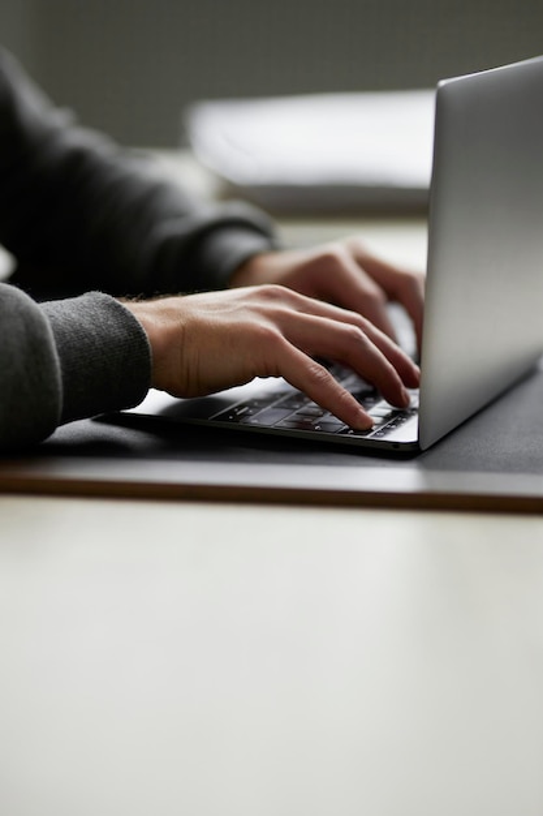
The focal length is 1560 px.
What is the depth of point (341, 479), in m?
0.82
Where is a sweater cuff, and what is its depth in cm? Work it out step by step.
Location: (99, 355)
Edge pixels: (83, 295), (112, 409)
Size in the image = sqrt((112 - 83)^2 + (409 - 295)^2) = 118 px
True size: about 6.6 cm
Depth = focal length * true size / size in the image = 1560 * 6.6 / 118 = 87.3 cm
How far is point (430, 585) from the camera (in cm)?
73.0
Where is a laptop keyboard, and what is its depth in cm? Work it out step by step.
Location: (318, 417)
Edge pixels: (211, 417), (417, 407)
Size in the image = sqrt((417 - 211)^2 + (417 - 407)^2) = 206 px
True size: about 12.1 cm
Depth = focal length * true size / size in the image = 1560 * 12.1 / 206 = 91.6 cm
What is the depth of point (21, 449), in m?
0.85
